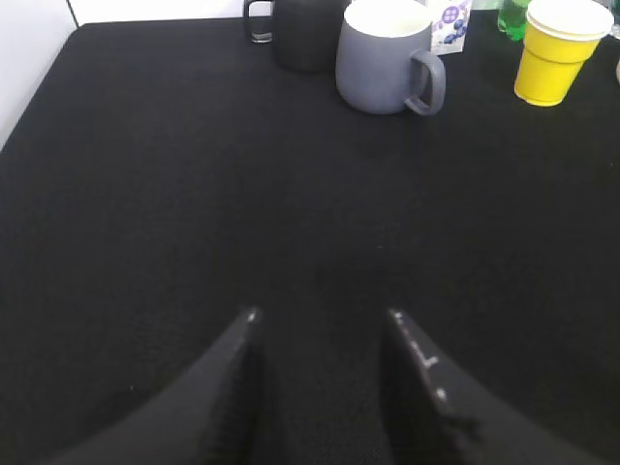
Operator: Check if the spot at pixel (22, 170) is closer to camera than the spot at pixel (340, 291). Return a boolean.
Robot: False
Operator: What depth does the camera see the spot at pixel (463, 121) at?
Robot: Approximately 452 mm.
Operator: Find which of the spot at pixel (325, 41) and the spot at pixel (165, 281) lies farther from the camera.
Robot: The spot at pixel (325, 41).
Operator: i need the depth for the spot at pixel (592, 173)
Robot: Approximately 402 mm.
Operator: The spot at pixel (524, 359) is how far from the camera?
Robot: Approximately 292 mm.
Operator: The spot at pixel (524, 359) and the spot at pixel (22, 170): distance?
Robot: Approximately 414 mm.
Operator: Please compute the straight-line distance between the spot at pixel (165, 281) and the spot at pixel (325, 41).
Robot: Approximately 297 mm.
